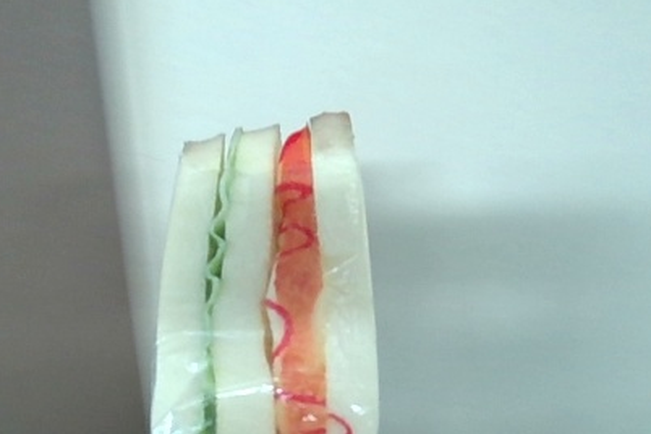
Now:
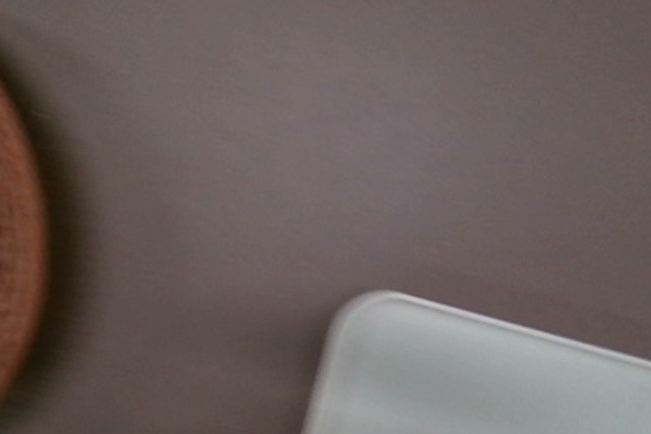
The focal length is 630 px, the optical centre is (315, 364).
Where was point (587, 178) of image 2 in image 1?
out of view
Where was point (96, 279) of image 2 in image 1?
out of view
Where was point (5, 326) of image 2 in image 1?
out of view
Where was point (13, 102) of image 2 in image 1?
out of view
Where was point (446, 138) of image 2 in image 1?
out of view
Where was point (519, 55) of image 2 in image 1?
out of view
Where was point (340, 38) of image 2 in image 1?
out of view
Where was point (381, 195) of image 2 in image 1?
out of view
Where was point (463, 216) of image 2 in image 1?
out of view
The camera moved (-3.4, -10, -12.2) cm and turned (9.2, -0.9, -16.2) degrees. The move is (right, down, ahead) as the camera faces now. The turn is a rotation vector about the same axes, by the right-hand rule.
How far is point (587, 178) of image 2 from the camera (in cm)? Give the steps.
Match in image 1: out of view, so can't triangulate
Estimated depth ≈ 33.8 cm
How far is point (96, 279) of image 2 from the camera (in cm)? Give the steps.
Match in image 1: out of view, so can't triangulate
Estimated depth ≈ 38.0 cm
